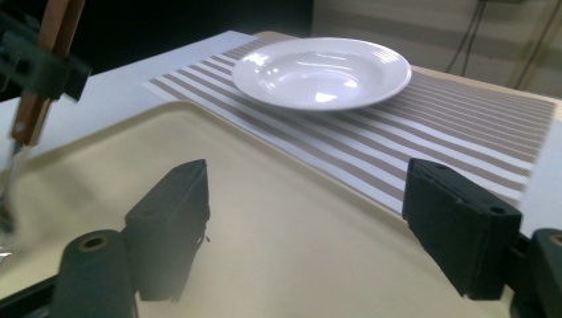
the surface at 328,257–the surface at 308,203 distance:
4.8 cm
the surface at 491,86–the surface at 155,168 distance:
43.2 cm
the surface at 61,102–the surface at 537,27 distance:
149.2 cm
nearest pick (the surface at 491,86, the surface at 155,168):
the surface at 155,168
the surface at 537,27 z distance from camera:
107.1 cm
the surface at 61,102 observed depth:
38.0 cm
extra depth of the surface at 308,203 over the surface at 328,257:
3.6 cm
